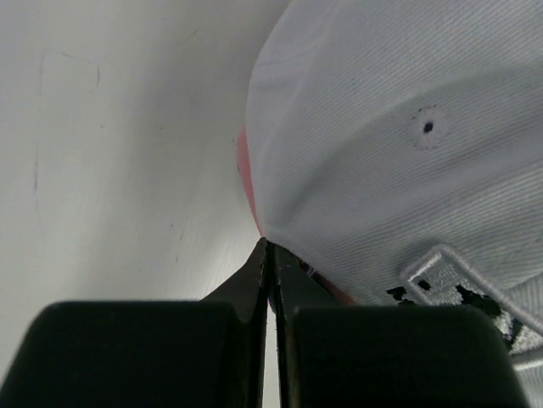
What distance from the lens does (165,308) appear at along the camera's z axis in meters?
0.035

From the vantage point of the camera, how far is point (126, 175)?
0.277 meters

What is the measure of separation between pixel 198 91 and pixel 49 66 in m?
0.115

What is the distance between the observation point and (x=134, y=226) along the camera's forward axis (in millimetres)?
281

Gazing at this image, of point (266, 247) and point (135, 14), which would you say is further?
point (135, 14)

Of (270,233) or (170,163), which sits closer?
(270,233)

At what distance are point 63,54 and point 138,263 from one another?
0.176m

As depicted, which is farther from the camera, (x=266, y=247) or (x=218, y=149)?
(x=218, y=149)

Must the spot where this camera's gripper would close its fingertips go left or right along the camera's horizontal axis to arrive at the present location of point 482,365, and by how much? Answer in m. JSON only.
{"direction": "right", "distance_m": 0.022}

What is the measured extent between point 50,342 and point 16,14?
0.318 m

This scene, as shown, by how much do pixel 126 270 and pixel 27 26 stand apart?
8.00 inches

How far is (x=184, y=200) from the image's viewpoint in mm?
288

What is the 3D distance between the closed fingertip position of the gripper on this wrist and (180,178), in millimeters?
161

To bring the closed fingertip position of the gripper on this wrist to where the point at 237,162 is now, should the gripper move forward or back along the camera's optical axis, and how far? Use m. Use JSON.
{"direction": "forward", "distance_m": 0.145}

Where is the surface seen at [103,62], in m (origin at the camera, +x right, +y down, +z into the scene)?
(-0.135, -0.111, 0.267)

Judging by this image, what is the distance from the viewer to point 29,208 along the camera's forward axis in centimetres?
26.3

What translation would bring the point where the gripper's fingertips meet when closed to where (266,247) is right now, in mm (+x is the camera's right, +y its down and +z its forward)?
(0, 1, -18)

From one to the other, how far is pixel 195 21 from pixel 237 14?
0.036m

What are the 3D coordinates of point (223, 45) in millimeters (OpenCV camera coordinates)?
(-41, -133, 285)

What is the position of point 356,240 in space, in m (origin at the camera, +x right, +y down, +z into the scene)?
(0.029, 0.014, 0.113)

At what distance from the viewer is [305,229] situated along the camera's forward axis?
5.11 inches

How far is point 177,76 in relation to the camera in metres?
0.280

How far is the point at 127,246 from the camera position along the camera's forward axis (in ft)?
0.920

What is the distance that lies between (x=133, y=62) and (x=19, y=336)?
0.241 metres

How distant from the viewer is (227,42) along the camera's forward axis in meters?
0.286
